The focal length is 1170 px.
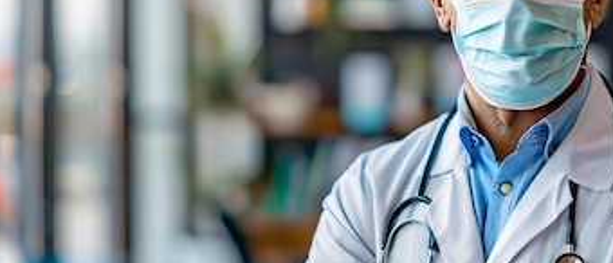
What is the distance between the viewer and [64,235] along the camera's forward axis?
4840 millimetres

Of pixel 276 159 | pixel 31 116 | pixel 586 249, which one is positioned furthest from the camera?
pixel 276 159

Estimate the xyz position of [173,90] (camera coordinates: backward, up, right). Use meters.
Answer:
(-6.66, 0.23, -0.75)

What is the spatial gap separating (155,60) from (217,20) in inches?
16.5

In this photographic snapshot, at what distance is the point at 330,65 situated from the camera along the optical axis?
7.09 meters

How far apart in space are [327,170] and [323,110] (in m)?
0.45

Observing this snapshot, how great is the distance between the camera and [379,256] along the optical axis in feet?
5.73

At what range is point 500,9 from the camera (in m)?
1.66

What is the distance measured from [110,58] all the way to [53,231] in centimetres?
119

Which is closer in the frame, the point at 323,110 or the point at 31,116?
the point at 31,116

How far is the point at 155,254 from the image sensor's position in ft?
21.1

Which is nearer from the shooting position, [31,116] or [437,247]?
[437,247]

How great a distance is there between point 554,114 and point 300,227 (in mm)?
3829

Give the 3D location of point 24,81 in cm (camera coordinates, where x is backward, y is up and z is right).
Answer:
(-449, 19, -107)

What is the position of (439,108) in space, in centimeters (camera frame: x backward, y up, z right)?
(-660, 13, 75)

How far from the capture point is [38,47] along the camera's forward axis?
15.0 ft

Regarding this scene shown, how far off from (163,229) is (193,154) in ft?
1.55

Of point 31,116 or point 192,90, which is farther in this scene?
point 192,90

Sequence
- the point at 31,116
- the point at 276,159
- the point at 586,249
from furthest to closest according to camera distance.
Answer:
the point at 276,159 > the point at 31,116 > the point at 586,249

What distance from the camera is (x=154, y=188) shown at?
21.2 ft

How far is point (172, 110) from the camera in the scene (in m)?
6.59

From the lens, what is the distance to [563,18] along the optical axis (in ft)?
5.44

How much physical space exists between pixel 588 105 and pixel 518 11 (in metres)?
0.22
